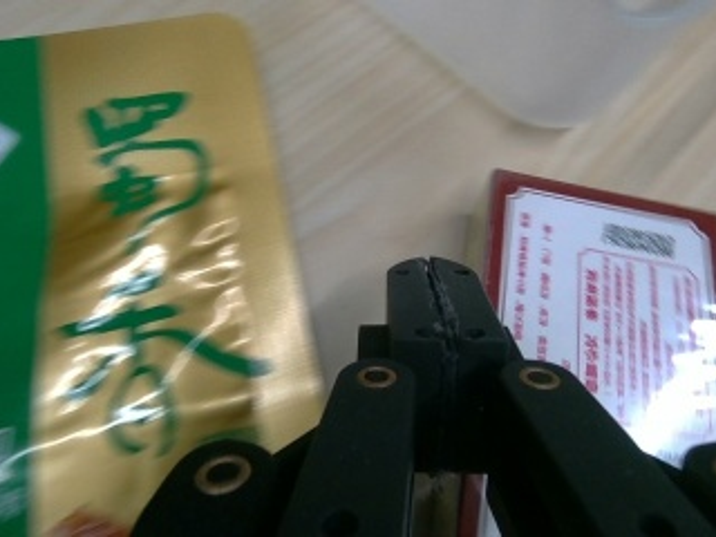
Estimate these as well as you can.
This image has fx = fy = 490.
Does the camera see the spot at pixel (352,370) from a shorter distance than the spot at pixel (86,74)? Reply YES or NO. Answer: YES
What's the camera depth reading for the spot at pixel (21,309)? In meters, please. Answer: ~0.117 m
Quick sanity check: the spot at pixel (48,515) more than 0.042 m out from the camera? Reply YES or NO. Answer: YES
